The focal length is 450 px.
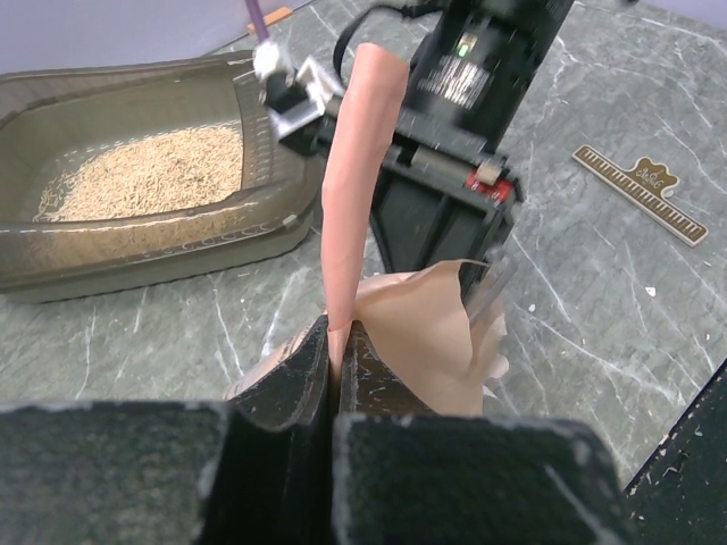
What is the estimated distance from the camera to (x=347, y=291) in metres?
0.119

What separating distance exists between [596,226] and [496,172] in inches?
11.75

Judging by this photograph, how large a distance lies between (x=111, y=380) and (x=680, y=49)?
0.762 m

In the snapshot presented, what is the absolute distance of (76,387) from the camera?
1.268ft

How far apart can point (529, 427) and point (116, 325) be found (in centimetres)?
45.6

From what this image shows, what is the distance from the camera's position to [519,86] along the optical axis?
210 mm

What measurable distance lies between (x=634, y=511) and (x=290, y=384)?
326 mm

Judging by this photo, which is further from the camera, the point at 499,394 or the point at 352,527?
the point at 499,394

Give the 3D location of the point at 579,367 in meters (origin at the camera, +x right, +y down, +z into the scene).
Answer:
(0.178, 0.075, 0.360)

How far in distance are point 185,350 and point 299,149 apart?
0.220 m

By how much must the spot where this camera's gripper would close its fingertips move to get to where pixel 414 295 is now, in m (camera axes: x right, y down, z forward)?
(0.024, -0.011, 0.006)

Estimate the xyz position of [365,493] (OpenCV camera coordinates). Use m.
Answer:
(0.000, 0.015, 0.031)

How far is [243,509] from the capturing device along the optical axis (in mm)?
43

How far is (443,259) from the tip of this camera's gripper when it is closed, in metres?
0.082

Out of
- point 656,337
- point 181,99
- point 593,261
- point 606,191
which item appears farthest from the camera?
point 181,99

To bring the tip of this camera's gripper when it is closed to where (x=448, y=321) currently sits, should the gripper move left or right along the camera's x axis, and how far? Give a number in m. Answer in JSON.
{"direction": "right", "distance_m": 0.037}

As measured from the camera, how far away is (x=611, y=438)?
0.329 m

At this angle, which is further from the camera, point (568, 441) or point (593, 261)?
point (593, 261)

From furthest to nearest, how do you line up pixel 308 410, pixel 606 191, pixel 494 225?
pixel 606 191 > pixel 494 225 > pixel 308 410

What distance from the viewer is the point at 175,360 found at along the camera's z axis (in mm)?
393

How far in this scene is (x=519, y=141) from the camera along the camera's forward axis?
50.2 centimetres

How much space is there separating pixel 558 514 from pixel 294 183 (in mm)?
382

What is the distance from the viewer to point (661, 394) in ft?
1.126

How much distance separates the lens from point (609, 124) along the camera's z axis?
0.505 metres

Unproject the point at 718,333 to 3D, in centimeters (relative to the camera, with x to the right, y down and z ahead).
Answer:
(29.6, 4.8, 36.5)

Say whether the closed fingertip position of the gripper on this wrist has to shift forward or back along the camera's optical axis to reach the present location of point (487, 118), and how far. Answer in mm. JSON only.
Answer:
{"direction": "forward", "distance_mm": 58}

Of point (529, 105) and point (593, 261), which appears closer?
point (593, 261)
